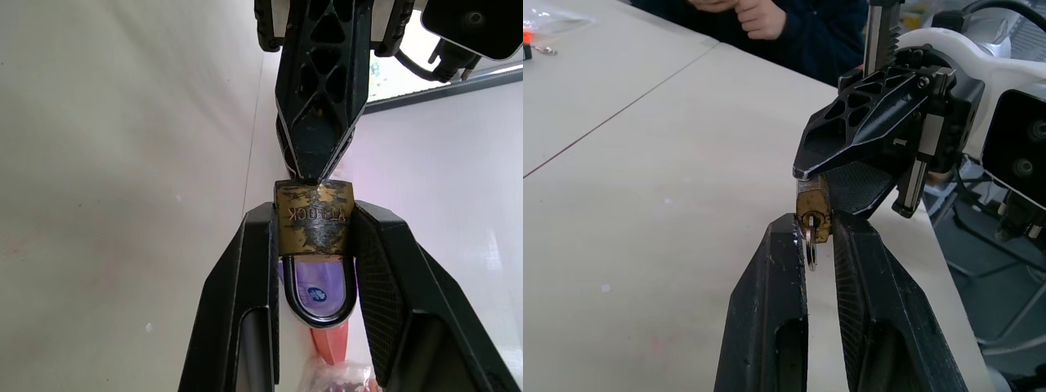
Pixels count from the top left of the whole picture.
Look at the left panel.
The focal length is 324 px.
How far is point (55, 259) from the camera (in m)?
0.157
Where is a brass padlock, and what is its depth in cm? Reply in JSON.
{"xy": [316, 226], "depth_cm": 9.5}
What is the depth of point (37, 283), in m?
0.147
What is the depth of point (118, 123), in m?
0.210
